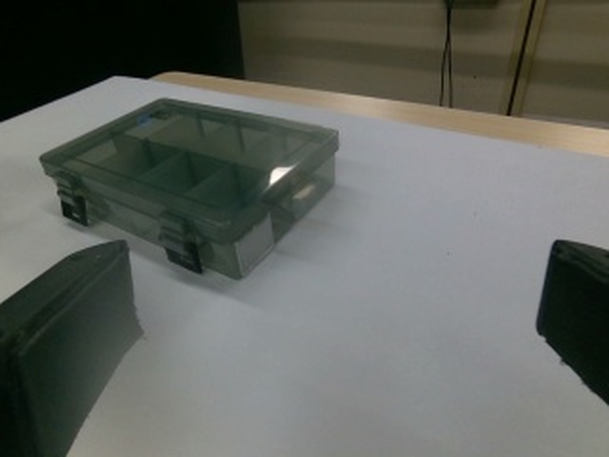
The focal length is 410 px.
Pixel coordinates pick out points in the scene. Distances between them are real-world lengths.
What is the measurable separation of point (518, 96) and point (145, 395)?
60.52 inches

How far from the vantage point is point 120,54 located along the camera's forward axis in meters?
0.995

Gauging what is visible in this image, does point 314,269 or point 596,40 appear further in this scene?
point 596,40

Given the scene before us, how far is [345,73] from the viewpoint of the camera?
1.612 meters

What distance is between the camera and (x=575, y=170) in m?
0.326

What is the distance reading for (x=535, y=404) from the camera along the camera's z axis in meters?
0.182

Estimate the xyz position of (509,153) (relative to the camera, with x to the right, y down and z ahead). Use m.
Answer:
(0.174, -0.064, 0.355)

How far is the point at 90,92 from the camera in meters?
0.581

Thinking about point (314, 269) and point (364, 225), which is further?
point (364, 225)

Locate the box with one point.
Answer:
(193, 176)

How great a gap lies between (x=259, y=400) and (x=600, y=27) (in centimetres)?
149.5

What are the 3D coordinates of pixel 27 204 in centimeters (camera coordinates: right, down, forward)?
(-24.1, -2.1, 35.2)

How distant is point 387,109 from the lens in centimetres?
50.5

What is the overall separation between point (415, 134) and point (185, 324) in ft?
0.915

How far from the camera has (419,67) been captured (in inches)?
57.99

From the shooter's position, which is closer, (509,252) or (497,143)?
(509,252)

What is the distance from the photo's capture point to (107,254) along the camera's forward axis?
0.083 meters

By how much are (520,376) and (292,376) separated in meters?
0.107
